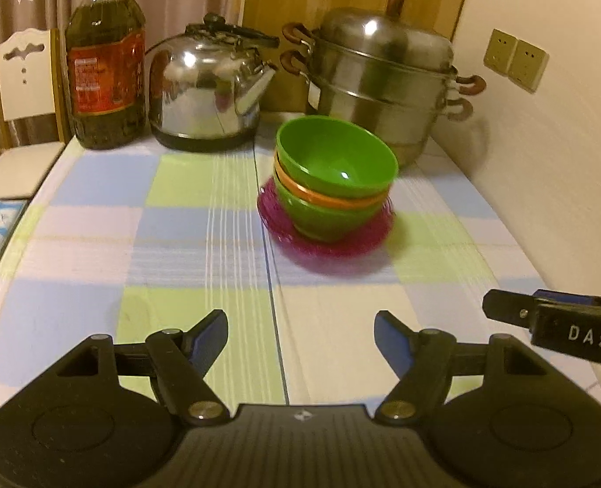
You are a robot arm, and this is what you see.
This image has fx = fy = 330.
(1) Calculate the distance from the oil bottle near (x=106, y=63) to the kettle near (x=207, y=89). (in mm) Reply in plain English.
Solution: From the oil bottle near (x=106, y=63) to the kettle near (x=207, y=89) it is 192 mm.
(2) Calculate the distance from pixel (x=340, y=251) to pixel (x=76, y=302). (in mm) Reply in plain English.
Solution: From pixel (x=340, y=251) to pixel (x=76, y=302) it is 328 mm.
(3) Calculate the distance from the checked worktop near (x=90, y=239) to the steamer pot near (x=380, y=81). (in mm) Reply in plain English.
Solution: From the checked worktop near (x=90, y=239) to the steamer pot near (x=380, y=81) it is 501 mm.
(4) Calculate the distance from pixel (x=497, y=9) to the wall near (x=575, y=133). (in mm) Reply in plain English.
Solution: From pixel (x=497, y=9) to the wall near (x=575, y=133) it is 345 mm.
